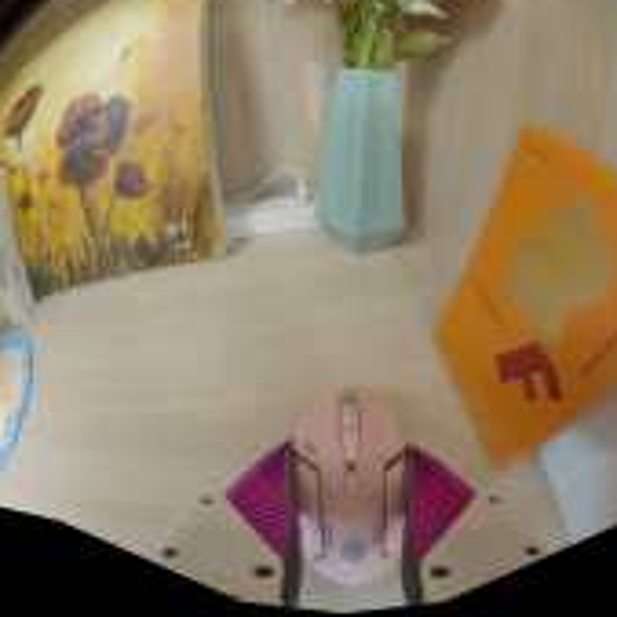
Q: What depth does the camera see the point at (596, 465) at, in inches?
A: 4.4 in from the camera.
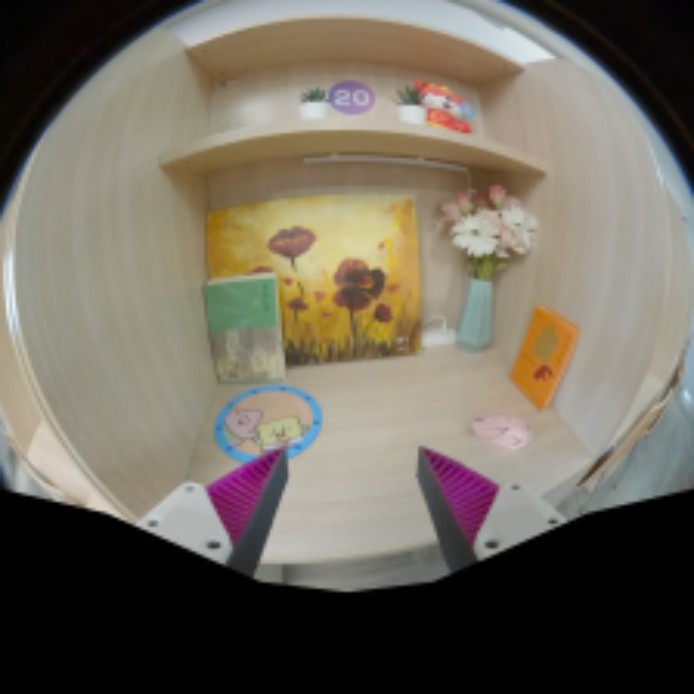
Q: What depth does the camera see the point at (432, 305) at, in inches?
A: 29.3 in from the camera.
